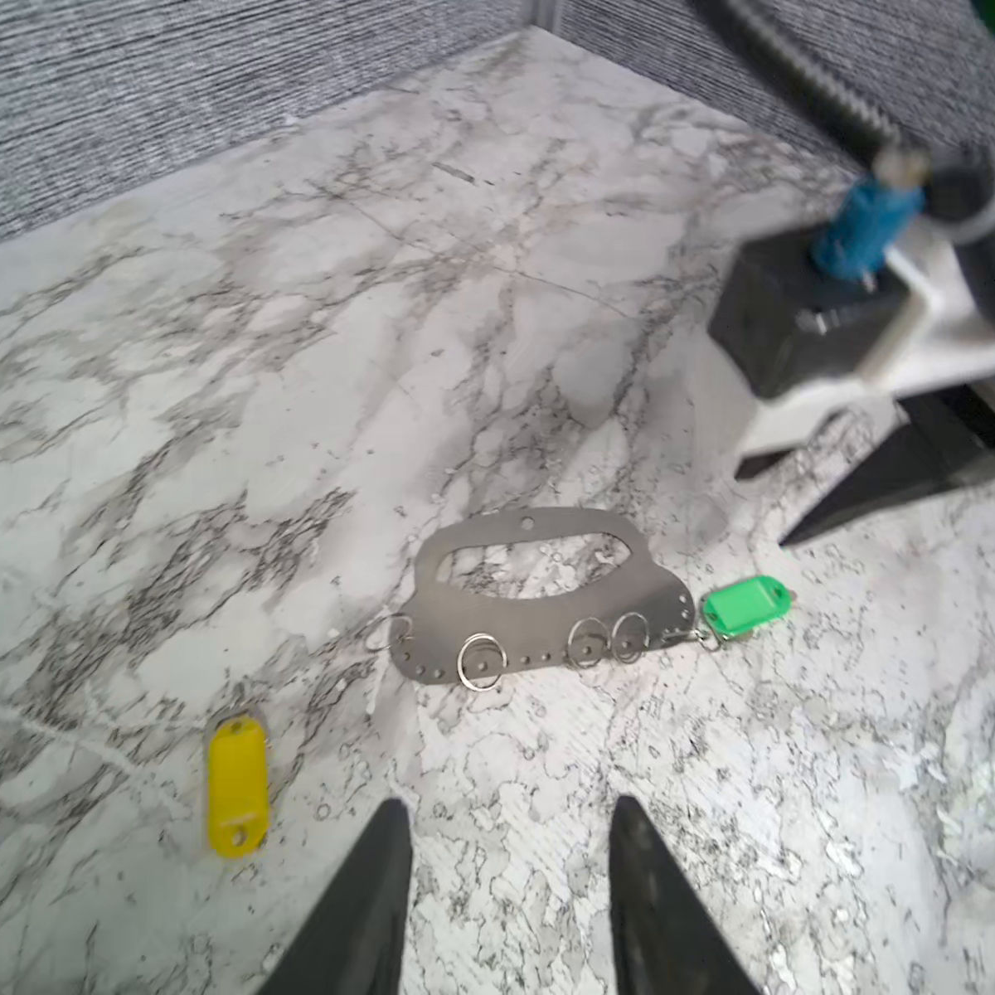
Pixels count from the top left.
Q1. If the yellow key tag at (235, 754) is pushed straight away from the green tag at (749, 603), which way does the yellow key tag at (235, 754) slide in the image, right or left?
A1. left

Q2. Which way, left or right in the image, would the yellow key tag at (235, 754) be shoved if the green tag at (749, 603) were pushed straight into it?
A2. left

